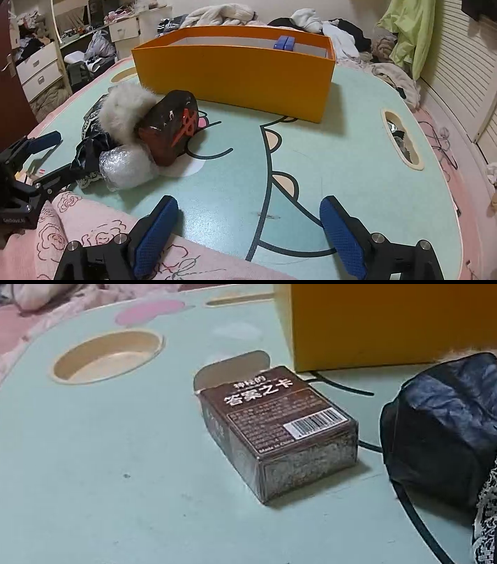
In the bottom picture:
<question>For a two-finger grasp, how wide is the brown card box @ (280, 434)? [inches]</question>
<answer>About 1.8 in, judging by the image.</answer>
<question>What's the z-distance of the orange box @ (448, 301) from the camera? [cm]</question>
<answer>The depth is 20.6 cm.</answer>
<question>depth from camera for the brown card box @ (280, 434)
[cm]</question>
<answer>Depth: 14.7 cm.</answer>
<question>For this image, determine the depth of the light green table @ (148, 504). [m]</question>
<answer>Roughly 0.146 m from the viewpoint.</answer>
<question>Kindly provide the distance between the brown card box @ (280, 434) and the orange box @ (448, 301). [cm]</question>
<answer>It's about 12.2 cm.</answer>
